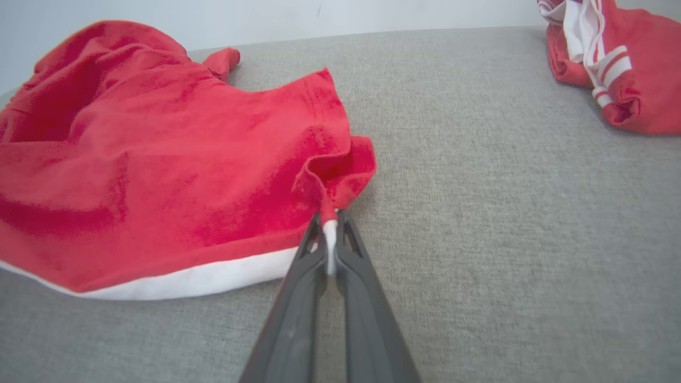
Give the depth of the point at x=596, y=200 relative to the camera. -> I'd estimate 12.4 centimeters.
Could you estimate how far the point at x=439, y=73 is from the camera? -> Depth: 21.2 centimeters.
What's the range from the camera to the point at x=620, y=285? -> Roughly 9.9 centimeters.
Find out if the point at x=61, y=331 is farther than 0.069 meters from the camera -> Yes.
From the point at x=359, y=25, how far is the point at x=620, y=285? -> Close to 52.8 centimeters.
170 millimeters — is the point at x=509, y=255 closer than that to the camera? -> Yes.
